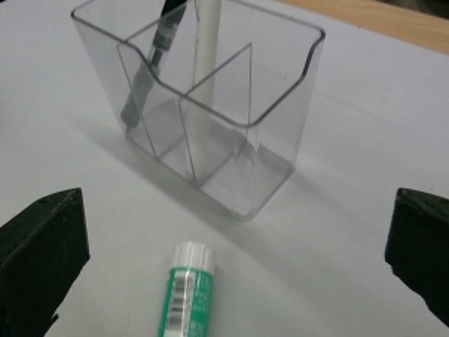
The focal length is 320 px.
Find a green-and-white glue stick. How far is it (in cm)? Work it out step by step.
Position in the image: (185, 305)
Edge pixels: (165, 298), (211, 303)
Apparent size = √((211 - 165)² + (303 - 298)²) = 46 px
Actual size ≈ 2.3 cm
Depth = focal length · actual size / apparent size = 320 · 2.3 / 46 = 16.0 cm
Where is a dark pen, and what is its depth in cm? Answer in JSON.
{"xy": [147, 67], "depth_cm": 15.8}
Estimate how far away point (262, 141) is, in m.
0.151
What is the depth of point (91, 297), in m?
0.188
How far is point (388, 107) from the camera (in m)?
0.254
